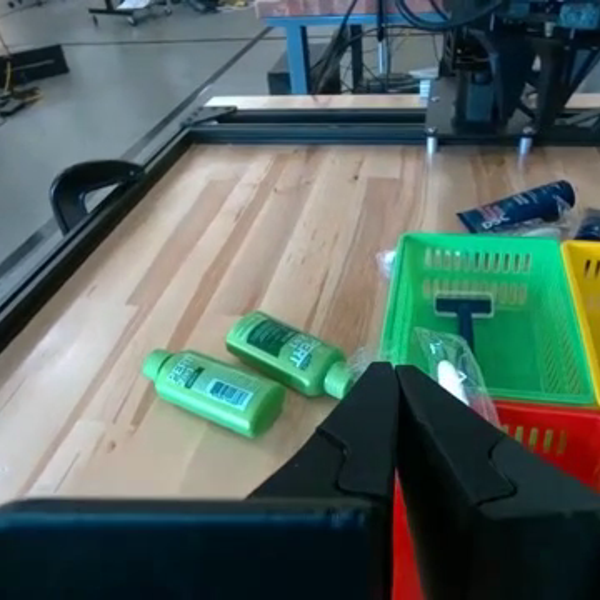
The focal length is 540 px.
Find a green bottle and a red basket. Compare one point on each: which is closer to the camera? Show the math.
Green bottle: pixel (227, 394), depth ≈ 32.9 cm
Red basket: pixel (570, 435), depth ≈ 26.4 cm
Comparison: 26.4 < 32.9
Closer to the camera: red basket
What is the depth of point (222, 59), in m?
4.227
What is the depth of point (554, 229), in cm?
48.1
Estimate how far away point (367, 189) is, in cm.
58.1
